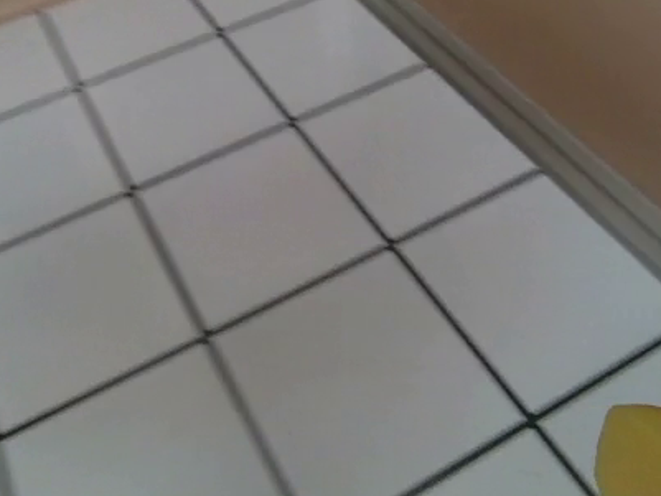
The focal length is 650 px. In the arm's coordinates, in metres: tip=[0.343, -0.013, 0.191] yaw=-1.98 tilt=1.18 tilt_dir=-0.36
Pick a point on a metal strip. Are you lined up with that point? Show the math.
Metal strip: at (526, 140)
Where the gripper would land if lowered vertically: below the image
Offset right in the image ≈ 0.124 m
Offset up in the image ≈ 0.228 m
Image right, in the arm's axes = (cos(yaw), sin(yaw)) = (cos(-1.98), sin(-1.98)) = (-0.398, -0.917)
Image up, in the arm's axes = (-sin(yaw), cos(yaw)) = (0.917, -0.398)
Move = offset right × image right + offset up × image up = 0.124 × (-0.398, -0.917) + 0.228 × (0.917, -0.398) = (0.160, -0.204) m
New position = tip + move = (0.343, -0.013) + (0.160, -0.204) = (0.503, -0.217) m
Distance to move = √(0.160² + (-0.204)²) = 0.259 m
Lined up (within 0.02 m)? 0.259 ≥ 0.02, so no
